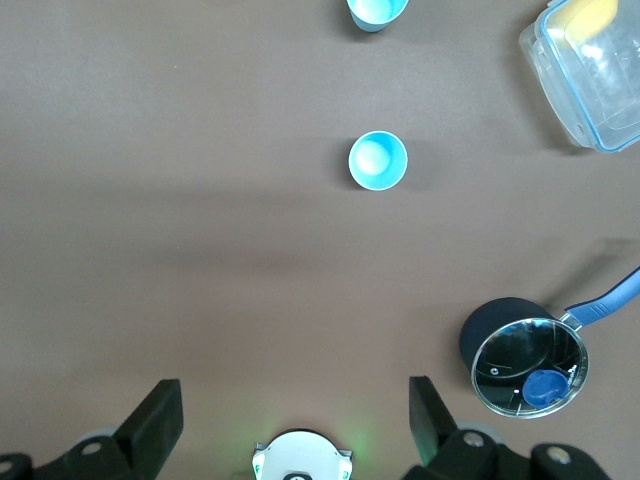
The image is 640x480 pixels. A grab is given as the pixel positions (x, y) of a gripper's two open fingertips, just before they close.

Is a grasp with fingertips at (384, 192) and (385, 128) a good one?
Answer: Yes

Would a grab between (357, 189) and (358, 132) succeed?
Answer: Yes

